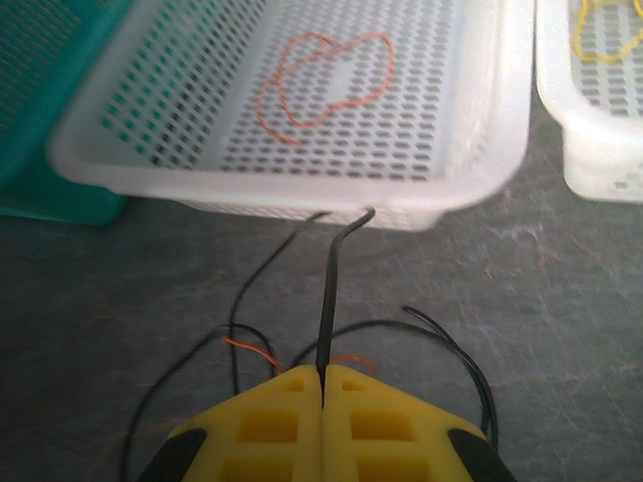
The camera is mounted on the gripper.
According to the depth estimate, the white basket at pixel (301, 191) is 174 mm from the camera.
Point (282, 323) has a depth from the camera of 263 mm.
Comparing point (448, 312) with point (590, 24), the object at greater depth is point (590, 24).
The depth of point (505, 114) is 168 mm.
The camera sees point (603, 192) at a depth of 228 mm.
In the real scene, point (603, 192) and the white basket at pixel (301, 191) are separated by 181 mm, point to point.
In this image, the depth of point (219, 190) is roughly 186 mm.
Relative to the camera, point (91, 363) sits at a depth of 286 mm.
